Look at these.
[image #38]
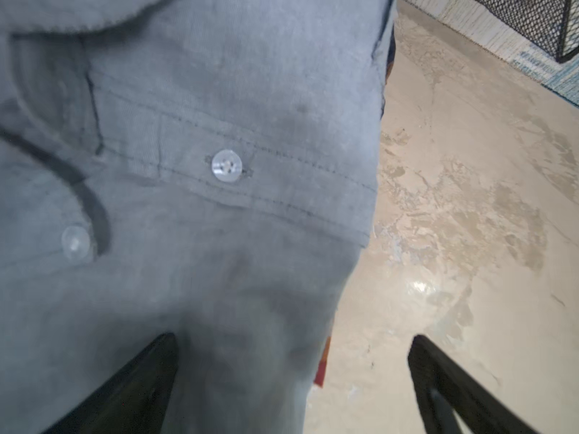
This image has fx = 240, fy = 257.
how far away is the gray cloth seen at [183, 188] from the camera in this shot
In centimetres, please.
Close to 10.2 centimetres.
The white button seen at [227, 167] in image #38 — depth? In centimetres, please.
Estimated at 10.5 centimetres.
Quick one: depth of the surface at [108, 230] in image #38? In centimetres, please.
That's 9.6 centimetres.
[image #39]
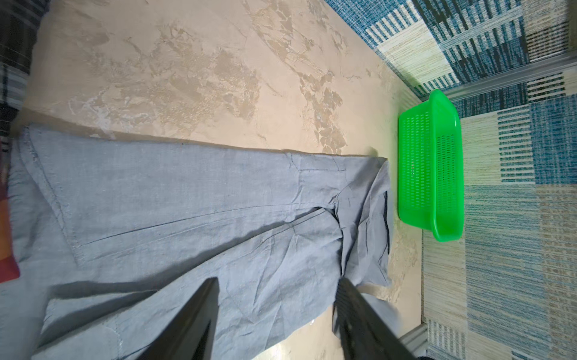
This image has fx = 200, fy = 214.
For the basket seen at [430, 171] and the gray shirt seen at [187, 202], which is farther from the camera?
The farther one is the basket.
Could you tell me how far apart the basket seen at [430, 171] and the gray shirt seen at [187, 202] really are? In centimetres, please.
Approximately 54.7 centimetres.
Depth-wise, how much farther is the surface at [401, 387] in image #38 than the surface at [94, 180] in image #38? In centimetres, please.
Just about 9.9 centimetres.
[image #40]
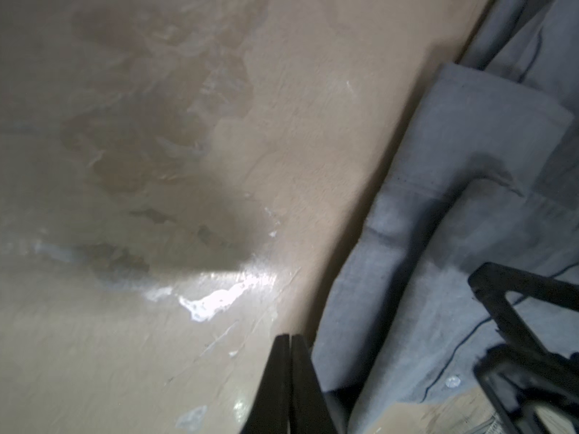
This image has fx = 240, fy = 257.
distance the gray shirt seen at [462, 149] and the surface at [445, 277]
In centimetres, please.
I get 5.8 centimetres.
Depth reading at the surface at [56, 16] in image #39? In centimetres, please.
Approximately 18.6 centimetres.
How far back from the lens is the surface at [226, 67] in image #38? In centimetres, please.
10.4 centimetres from the camera.
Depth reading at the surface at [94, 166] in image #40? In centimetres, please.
7.3 centimetres.
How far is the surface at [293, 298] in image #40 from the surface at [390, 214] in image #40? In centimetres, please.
Somewhere around 6.5 centimetres.
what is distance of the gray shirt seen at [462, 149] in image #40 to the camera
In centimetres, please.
11.2 centimetres, roughly.
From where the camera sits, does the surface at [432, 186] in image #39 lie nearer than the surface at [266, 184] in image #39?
No.
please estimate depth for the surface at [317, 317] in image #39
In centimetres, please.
About 36.7 centimetres.
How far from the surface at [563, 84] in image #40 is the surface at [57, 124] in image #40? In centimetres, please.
My estimate is 22.2 centimetres.
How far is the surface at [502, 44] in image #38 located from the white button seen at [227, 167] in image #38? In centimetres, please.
I get 50.5 centimetres.
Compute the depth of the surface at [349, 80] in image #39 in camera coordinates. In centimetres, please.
Approximately 46.3 centimetres.
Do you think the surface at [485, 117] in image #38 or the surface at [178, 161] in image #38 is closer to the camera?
That would be the surface at [178, 161] in image #38.
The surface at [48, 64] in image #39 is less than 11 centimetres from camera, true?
No.
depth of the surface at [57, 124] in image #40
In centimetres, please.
Depth: 6.6 centimetres.
